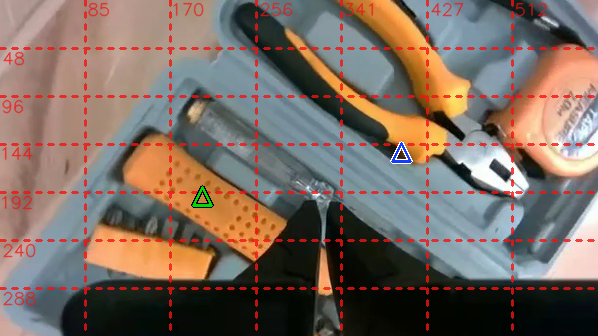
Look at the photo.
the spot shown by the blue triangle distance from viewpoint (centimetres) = 14.5
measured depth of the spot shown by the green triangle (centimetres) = 13.0
